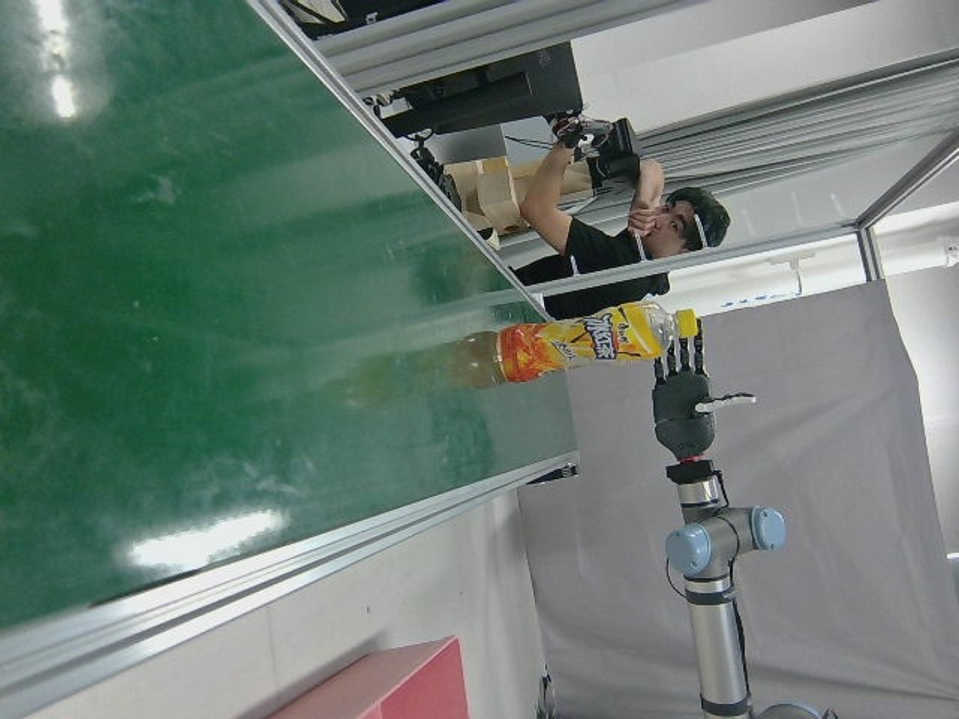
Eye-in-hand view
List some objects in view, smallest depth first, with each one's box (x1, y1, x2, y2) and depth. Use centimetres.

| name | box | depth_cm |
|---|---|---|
| red box | [271, 637, 469, 719] | 75.2 |
| orange drink bottle | [496, 301, 698, 382] | 81.6 |
| gray curtain | [520, 282, 959, 719] | 149.7 |

